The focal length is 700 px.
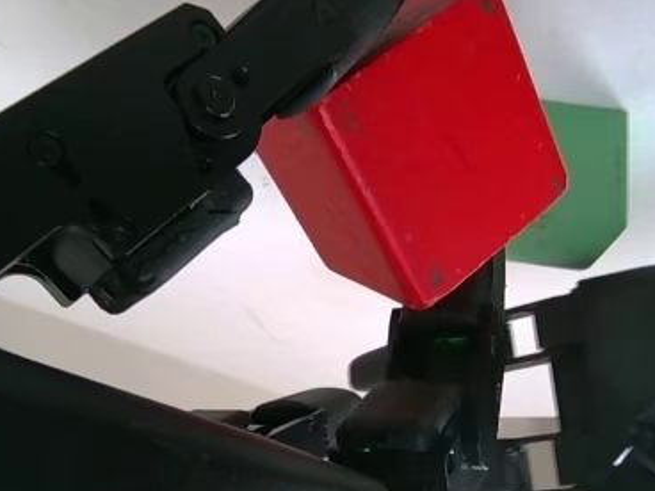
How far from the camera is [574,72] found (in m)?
0.256

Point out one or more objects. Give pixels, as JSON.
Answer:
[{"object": "red block", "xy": [433, 160]}]

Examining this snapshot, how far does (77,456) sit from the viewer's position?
0.195 feet

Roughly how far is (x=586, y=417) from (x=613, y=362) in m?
0.025

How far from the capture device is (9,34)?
0.282 m

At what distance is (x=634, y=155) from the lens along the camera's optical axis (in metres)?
0.298

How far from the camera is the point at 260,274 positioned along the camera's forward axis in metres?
0.459

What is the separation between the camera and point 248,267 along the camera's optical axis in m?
0.452

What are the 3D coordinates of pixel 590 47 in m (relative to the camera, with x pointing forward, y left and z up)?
(0.244, -0.089, 0.067)

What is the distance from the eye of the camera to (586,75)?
257 millimetres

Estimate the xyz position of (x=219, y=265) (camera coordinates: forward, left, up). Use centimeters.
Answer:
(45.7, 7.0, -1.4)

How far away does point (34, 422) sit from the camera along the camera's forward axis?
2.24 inches
